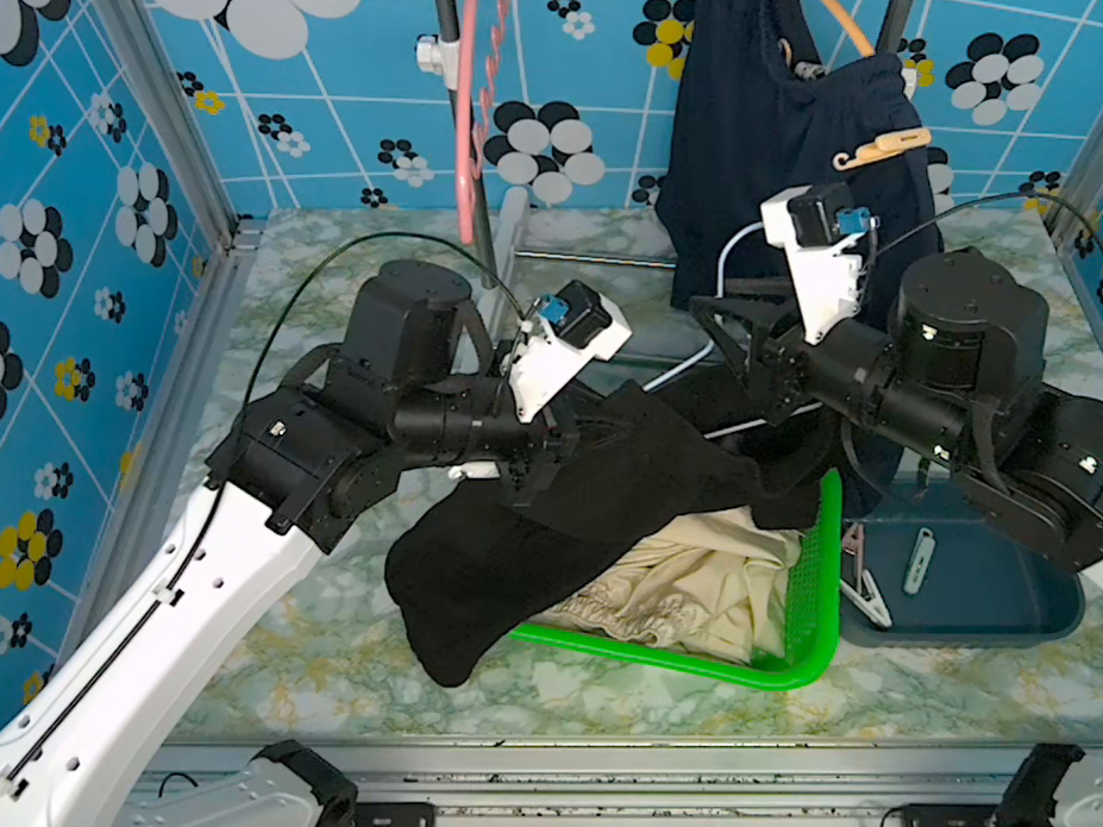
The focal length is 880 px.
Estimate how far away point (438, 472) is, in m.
0.59
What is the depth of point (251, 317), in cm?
113.2
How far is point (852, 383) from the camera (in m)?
0.52
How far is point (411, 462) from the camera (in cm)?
54.7
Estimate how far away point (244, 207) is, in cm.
125.5
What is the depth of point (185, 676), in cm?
42.5
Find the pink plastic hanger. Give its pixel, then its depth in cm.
(465, 180), 70.9 cm
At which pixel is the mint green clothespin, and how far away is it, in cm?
(921, 562), 89.0 cm
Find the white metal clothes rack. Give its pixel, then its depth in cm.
(497, 211), 119.1 cm
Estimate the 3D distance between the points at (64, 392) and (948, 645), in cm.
93.1
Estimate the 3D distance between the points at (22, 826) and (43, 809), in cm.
1.2
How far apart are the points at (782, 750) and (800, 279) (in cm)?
53.6
